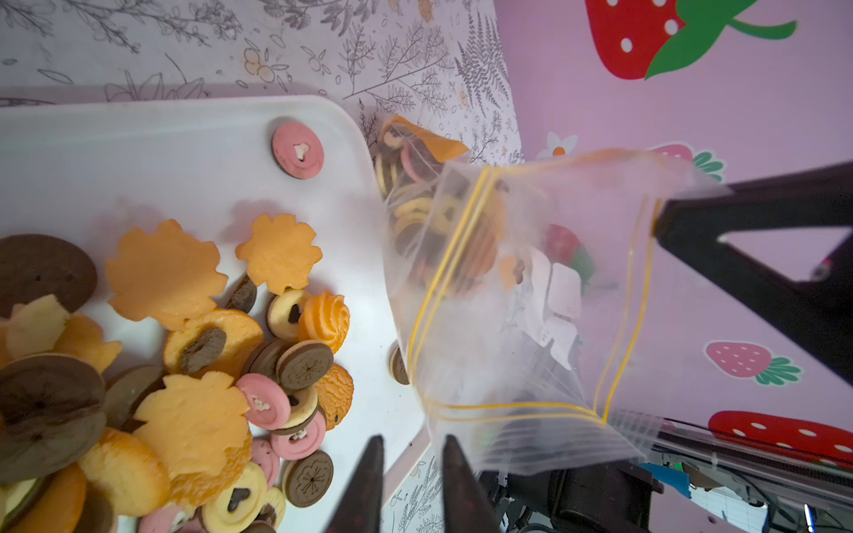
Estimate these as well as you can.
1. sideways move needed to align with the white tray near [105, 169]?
133 millimetres left.
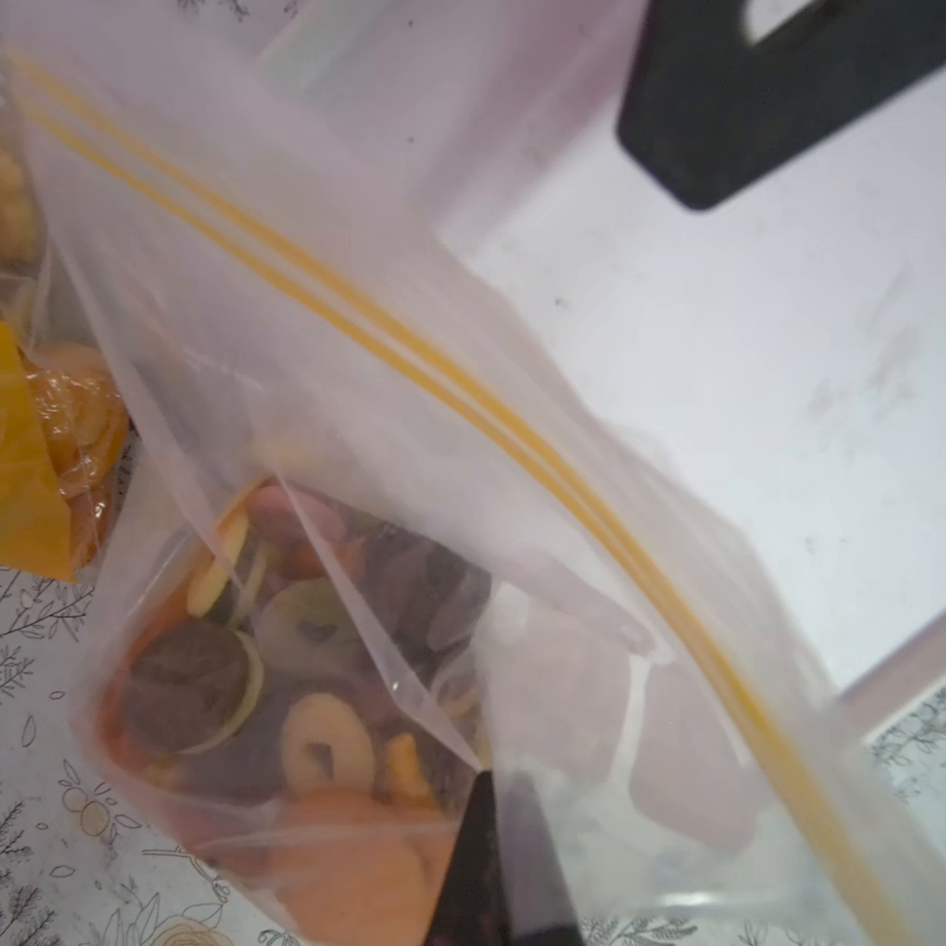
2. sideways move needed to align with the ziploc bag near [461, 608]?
16 millimetres left.
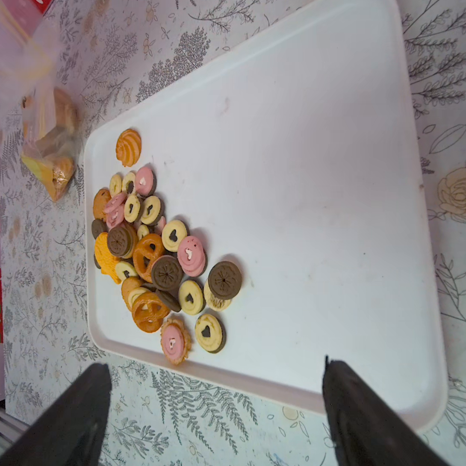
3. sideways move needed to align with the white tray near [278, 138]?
49 millimetres right.
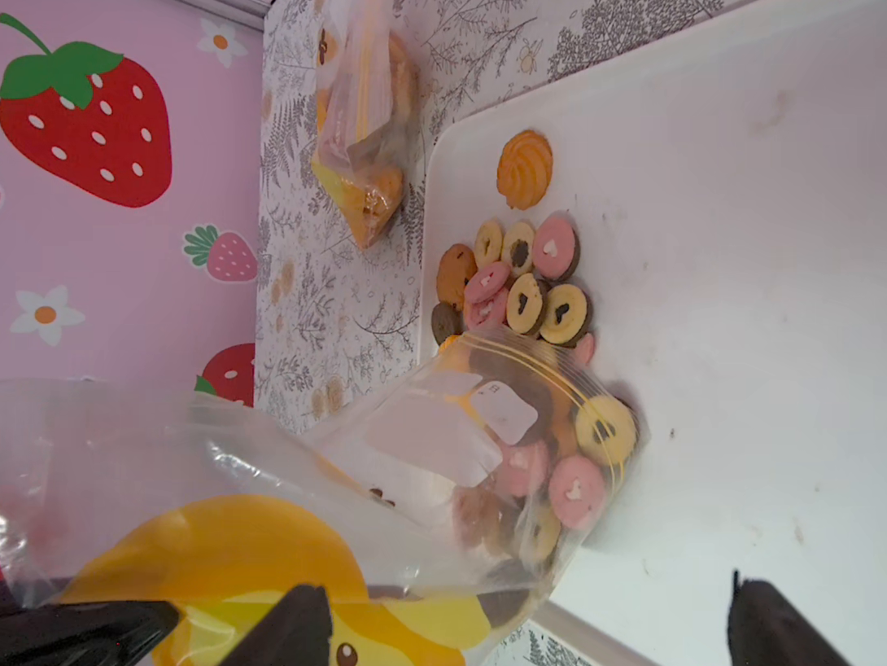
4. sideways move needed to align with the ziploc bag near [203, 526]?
83 millimetres left.
